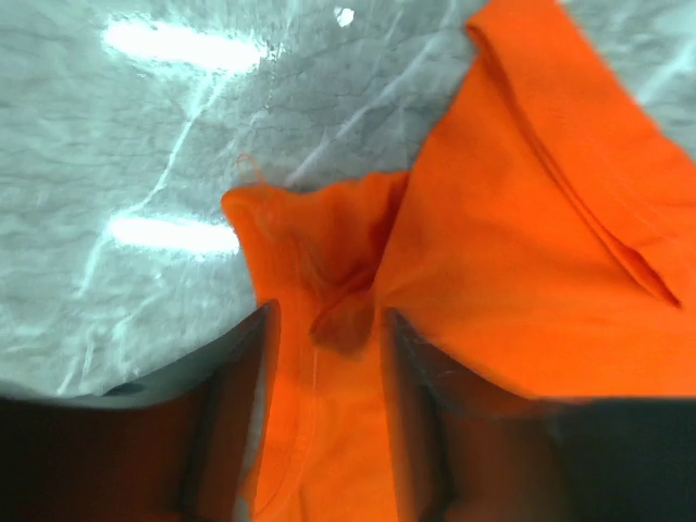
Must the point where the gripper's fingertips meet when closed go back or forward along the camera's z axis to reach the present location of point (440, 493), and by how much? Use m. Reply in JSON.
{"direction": "back", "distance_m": 0.088}

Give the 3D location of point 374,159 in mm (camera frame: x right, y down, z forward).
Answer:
(12, -44, 178)

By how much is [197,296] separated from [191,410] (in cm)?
13.4

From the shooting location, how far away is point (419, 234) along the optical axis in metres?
0.167

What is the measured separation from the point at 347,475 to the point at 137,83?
218 mm

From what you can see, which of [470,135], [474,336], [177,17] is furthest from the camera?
[474,336]

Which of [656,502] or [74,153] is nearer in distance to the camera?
[656,502]

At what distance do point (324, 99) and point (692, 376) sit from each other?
0.250 meters

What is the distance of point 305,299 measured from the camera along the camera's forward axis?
184mm

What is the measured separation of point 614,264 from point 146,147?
0.207 metres

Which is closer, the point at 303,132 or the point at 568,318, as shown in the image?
the point at 303,132

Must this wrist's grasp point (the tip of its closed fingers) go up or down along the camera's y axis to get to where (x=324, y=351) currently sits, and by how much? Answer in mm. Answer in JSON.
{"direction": "down", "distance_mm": 22}

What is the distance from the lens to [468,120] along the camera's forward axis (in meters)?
0.173

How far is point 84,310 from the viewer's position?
188mm

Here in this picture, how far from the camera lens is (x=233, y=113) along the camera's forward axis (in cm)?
16.5

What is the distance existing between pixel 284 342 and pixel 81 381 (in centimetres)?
10.0

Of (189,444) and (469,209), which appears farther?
(469,209)

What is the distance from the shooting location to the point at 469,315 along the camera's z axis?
7.23 inches

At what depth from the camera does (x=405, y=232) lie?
6.52 inches

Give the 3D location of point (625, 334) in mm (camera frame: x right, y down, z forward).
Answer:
(145, 37, 219)

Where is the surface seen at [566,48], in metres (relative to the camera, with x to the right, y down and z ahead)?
(0.087, -0.085, 0.166)

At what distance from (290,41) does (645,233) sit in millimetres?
167

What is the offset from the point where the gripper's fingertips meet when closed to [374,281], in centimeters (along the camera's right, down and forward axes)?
(1.7, -1.1, 1.7)

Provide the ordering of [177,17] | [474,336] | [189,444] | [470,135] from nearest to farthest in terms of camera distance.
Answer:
[189,444], [177,17], [470,135], [474,336]

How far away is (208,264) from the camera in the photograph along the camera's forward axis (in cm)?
18.7

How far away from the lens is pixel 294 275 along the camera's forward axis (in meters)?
0.180

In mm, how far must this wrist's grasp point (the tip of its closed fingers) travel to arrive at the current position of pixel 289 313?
45
